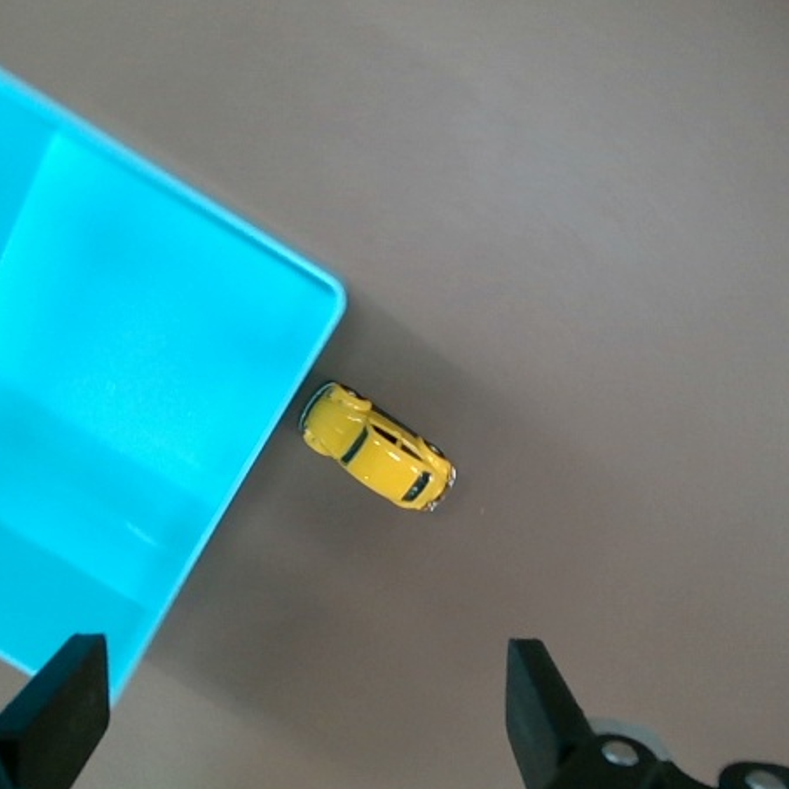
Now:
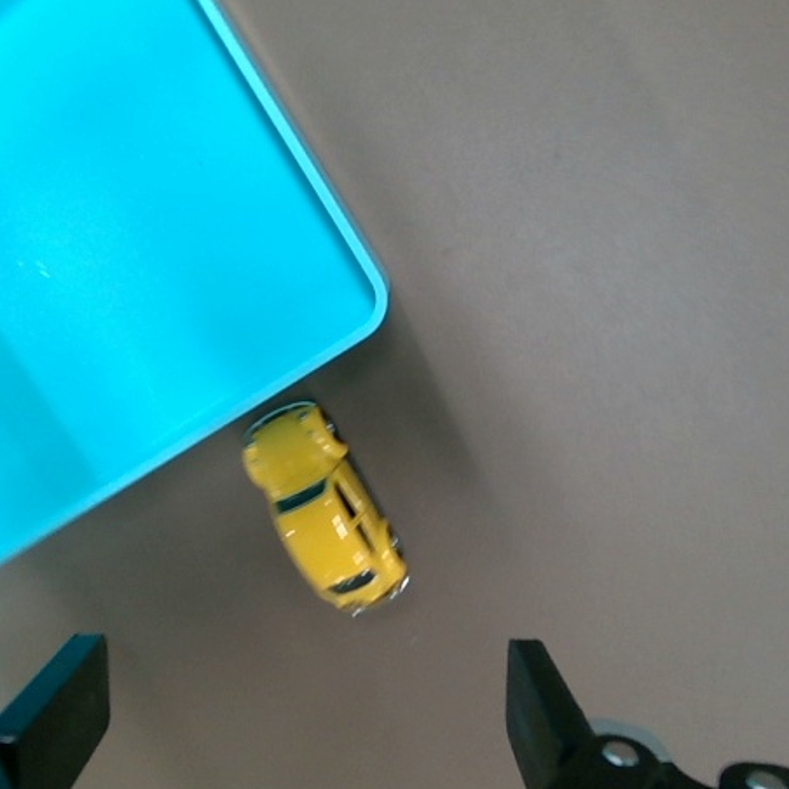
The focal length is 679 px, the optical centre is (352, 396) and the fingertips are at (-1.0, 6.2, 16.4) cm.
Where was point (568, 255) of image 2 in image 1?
[449, 201]
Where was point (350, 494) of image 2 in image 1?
[386, 429]
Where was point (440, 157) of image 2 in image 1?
[334, 181]
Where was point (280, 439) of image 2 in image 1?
[323, 416]
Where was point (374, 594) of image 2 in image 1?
[437, 488]
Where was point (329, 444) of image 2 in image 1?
[356, 404]
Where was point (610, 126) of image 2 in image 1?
[432, 106]
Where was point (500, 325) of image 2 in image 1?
[428, 269]
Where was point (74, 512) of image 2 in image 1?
[205, 538]
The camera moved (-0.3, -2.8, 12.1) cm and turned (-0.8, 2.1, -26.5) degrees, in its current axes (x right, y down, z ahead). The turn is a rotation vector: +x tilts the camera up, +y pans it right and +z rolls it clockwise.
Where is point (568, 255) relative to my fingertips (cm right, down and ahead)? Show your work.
Same point in image 1: (449, 201)
Lens distortion: small
Without the rotation = (449, 201) rotated by (0.8, -2.1, 26.5) degrees = (503, 250)
Parallax in x = 503 − 568 = -65 px
Pixels from centre = 503 − 352 = 151 px
Depth = (focal length × move right − pixels from centre × move ahead) ÷ parallax = (679 × (-0.3) − 151 × 12.1) ÷ (-65) = (-203.7 − 1827.1) ÷ (-65) = -2030.8 ÷ (-65) = 31.2 cm
Right of the camera = (x − centre x) × depth ÷ focal length = (568 − 352) × 31.2 ÷ 679 = 9.9 cm
Down from the camera = (y − centre y) × depth ÷ focal length = (255 − 396) × 31.2 ÷ 679 = -6.5 cm
From the fingertips = (right, down, depth) − fingertips = (9.9, -6.5, 31.2) − (-1.0, 6.2, 16.4) = (10.9, -12.7, 14.8) cm
Would closing now pinch that exact spot? no
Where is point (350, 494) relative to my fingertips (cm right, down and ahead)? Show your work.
Same point in image 1: (386, 429)
Lens distortion: small
Without the rotation = (386, 429) rotated by (0.8, -2.1, 26.5) degrees = (346, 426)
Parallax in y = 426 − 494 = -68 px
Pixels from centre = 426 − 396 = 30 px
Depth = (focal length × move down − pixels from centre × move ahead) ÷ parallax = (679 × (-2.8) − 30 × 12.1) ÷ (-68) = (-1901.2 − 363) ÷ (-68) = -2264.2 ÷ (-68) = 33.3 cm
Right of the camera = (x − centre x) × depth ÷ focal length = (350 − 352) × 33.3 ÷ 679 = -0.1 cm
Down from the camera = (y − centre y) × depth ÷ focal length = (494 − 396) × 33.3 ÷ 679 = 4.8 cm
From the fingertips = (right, down, depth) − fingertips = (-0.1, 4.8, 33.3) − (-1.0, 6.2, 16.4) = (0.9, -1.4, 16.9) cm
Would closing now pinch that exact spot? no
